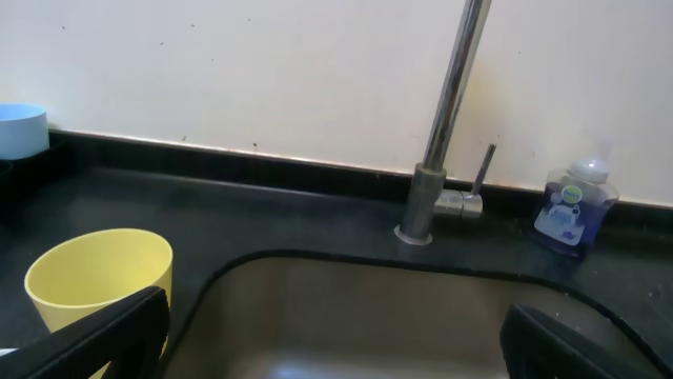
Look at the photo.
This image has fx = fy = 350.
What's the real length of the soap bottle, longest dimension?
4.9 inches
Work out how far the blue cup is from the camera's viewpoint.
16.1 inches
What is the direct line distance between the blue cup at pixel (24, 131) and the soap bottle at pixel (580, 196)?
27.0 inches
